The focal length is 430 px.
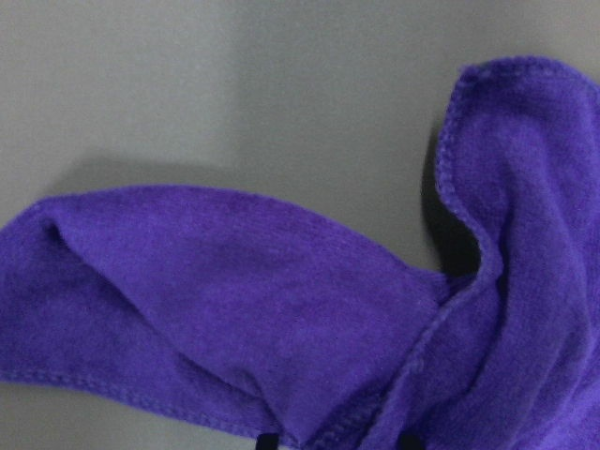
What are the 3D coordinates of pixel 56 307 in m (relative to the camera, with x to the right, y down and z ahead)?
(-0.084, 0.029, 0.149)

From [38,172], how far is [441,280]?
147 millimetres

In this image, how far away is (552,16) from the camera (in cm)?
15.6

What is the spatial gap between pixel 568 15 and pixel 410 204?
89 mm

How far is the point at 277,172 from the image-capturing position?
15.7 centimetres

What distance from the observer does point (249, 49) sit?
0.149 m

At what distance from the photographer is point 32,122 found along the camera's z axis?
0.479ft

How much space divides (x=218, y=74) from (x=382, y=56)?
58 millimetres

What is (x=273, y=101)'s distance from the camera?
15.3 centimetres

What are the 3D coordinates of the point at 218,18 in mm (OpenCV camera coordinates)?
(-28, -69, 146)

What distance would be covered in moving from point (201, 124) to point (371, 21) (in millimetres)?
70

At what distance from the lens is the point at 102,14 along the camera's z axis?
142 millimetres

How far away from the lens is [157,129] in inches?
5.92

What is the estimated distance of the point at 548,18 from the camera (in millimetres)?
156

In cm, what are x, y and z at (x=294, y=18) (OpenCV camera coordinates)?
(-0.2, -7.1, 14.9)

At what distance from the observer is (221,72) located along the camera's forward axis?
15.0cm

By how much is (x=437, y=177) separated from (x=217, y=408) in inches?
4.46
